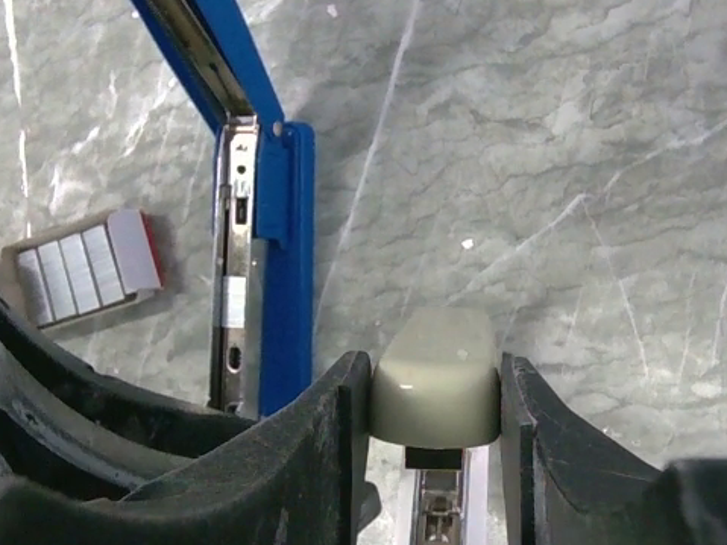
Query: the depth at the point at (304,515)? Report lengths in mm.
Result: 91 mm
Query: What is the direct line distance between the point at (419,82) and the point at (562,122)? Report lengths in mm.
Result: 58 mm
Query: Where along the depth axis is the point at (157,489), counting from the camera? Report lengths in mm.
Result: 81 mm
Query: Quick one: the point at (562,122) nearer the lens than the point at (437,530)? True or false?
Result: false
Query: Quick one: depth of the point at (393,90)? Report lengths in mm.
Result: 259 mm
